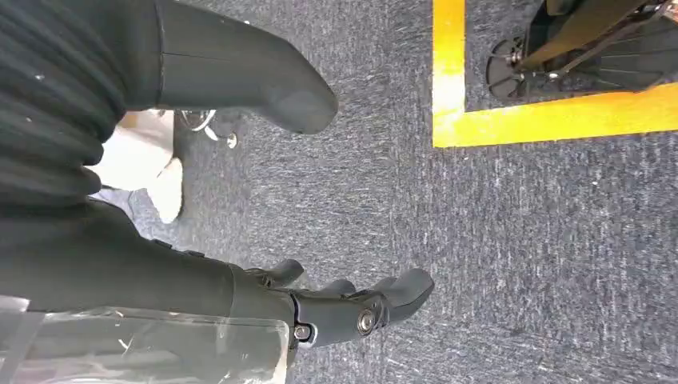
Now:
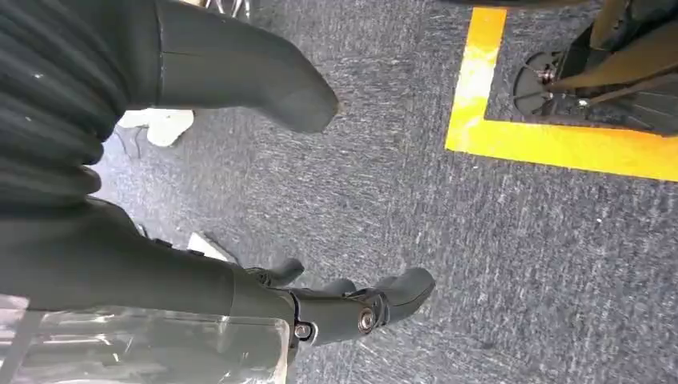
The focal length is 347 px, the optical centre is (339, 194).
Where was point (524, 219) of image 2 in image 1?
[523, 198]
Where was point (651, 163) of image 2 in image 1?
[629, 119]
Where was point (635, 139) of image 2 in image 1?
[608, 101]
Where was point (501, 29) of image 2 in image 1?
[463, 28]
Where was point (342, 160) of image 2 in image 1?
[336, 179]
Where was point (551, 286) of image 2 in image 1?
[565, 258]
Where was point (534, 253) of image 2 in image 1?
[541, 228]
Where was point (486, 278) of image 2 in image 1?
[500, 264]
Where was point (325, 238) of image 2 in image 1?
[333, 259]
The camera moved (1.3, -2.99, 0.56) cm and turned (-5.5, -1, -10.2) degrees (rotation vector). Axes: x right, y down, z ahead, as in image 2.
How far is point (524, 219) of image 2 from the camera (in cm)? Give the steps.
In image 1: (523, 198)
Lens distortion: small
Without the rotation = (523, 198) rotated by (5.5, 1, 10.2) degrees = (530, 198)
Disparity in y = 198 - 219 = -21 px
Pixels from centre = 198 - 194 = 4 px
Depth = (focal length * move down - pixels from centre * move ahead) / disparity = (347 * (-2.99) - 4 * 0.56) / (-21) = (-1037.53 - 2.24) / (-21) = -1039.77 / (-21) = 49.5 cm
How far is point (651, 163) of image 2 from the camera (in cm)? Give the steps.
In image 1: (629, 119)
Lens distortion: small
Without the rotation = (629, 119) rotated by (5.5, 1, 10.2) degrees = (657, 138)
Disparity in y = 138 - 163 = -25 px
Pixels from centre = 138 - 194 = -56 px
Depth = (focal length * move down - pixels from centre * move ahead) / disparity = (347 * (-2.99) - (-56) * 0.56) / (-25) = (-1037.53 - (-31.36)) / (-25) = -1006.17 / (-25) = 40.2 cm
